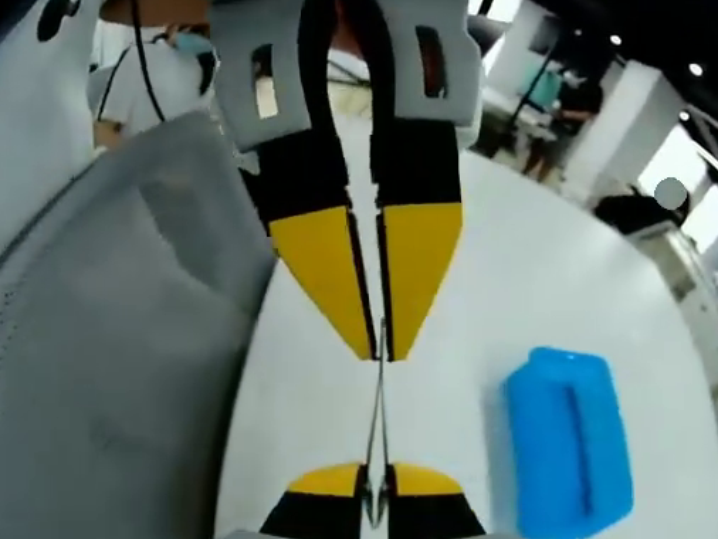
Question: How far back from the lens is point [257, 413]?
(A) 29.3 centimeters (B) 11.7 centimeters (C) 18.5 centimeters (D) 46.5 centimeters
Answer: C

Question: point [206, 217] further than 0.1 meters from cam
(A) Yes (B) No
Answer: A

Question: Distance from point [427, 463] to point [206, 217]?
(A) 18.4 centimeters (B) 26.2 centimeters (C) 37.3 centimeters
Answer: B

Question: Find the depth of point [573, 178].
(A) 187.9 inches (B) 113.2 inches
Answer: B

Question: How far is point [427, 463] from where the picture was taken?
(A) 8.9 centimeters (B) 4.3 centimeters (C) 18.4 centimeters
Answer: C

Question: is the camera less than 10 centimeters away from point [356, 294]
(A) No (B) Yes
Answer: B

